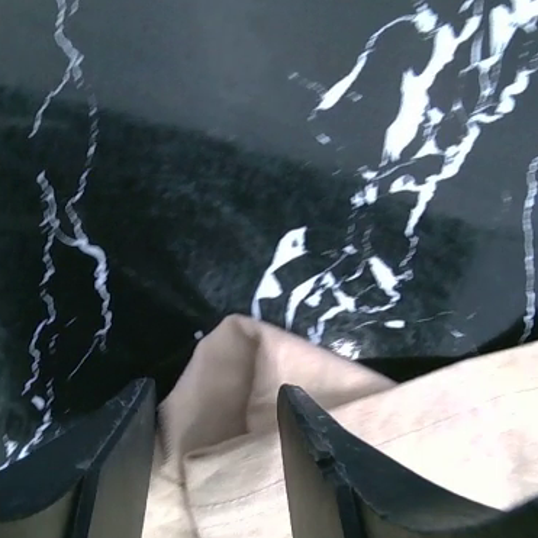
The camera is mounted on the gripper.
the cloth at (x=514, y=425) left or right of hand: Right
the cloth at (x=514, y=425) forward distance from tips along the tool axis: 1.2 centimetres
